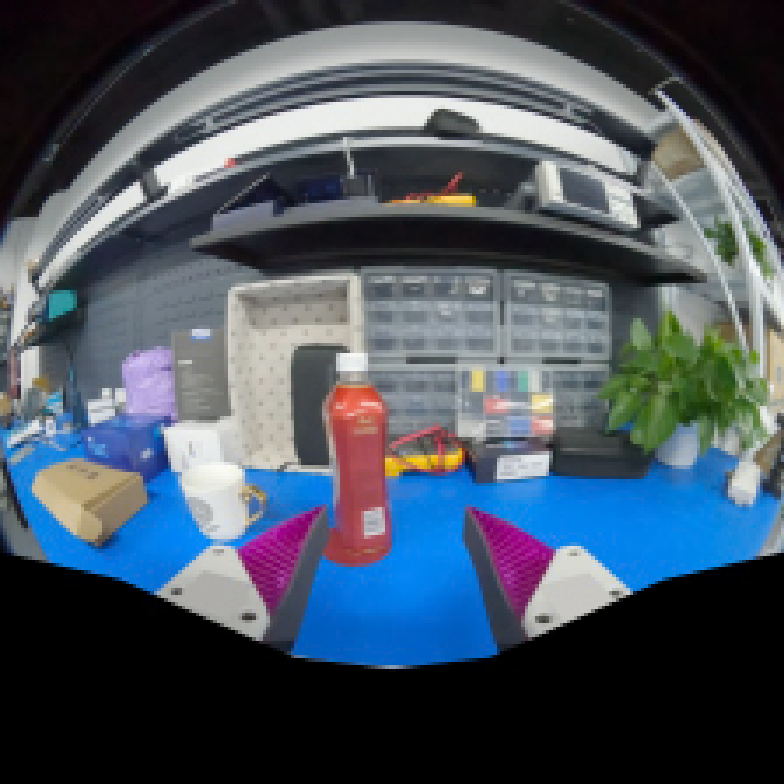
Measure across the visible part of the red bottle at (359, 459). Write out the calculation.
Actual size ≈ 5.3 cm
Opposite edges: (331, 460), (384, 459)
Apparent size = √((384 − 331)² + (460 − 459)²) = 53 px
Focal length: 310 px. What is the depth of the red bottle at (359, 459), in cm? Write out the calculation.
Depth = focal length × actual size / apparent size = 310 × 5.3 / 53 = 31.0 cm
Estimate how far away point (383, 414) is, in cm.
29.6
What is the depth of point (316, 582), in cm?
26.2
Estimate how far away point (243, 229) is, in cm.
43.5
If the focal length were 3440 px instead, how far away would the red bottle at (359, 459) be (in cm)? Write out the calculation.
Depth = focal length × actual size / apparent size = 3440 × 5.3 / 53 = 344.0 cm
